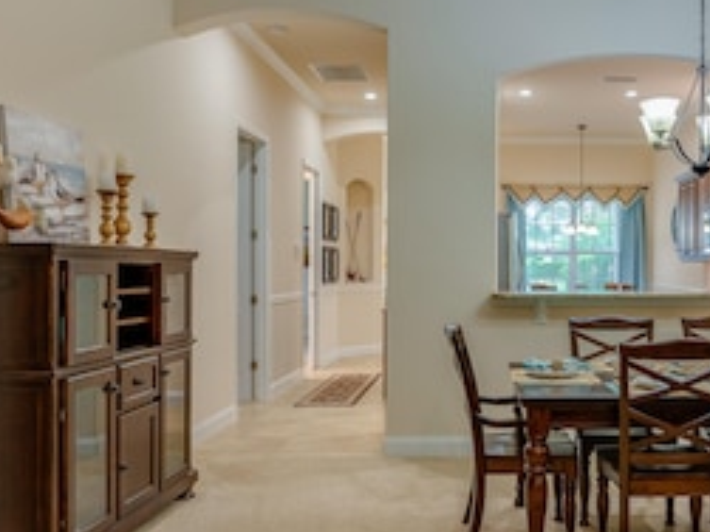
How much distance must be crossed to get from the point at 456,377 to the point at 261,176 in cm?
307

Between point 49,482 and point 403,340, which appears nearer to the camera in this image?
point 49,482

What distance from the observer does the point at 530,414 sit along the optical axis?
2.91 m

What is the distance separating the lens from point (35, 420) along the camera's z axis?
10.1 ft

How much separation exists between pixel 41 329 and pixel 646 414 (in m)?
2.11

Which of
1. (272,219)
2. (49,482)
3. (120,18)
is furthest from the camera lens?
(272,219)

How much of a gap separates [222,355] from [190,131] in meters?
1.58

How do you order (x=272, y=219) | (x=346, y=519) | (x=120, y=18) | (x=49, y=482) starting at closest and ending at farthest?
(x=49, y=482) < (x=346, y=519) < (x=120, y=18) < (x=272, y=219)

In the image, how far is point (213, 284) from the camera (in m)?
5.90

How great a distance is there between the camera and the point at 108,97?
4408mm

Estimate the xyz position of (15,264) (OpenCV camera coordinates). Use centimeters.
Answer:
(-110, 0, 310)

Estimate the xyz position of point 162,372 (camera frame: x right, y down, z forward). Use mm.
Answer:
(-814, 484, 3947)

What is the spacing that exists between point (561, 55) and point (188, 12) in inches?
86.6

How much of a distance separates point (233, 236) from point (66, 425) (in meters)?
3.35

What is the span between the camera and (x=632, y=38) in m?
4.76

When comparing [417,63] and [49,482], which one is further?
[417,63]

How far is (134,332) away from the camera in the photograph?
3886 mm

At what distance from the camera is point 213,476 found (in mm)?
4739

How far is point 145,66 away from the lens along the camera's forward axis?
4830 mm

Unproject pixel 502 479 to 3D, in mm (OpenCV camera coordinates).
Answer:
(820, 1167, 4386)

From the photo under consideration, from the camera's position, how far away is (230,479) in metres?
4.65

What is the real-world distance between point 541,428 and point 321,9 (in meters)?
3.11

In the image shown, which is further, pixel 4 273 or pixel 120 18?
pixel 120 18
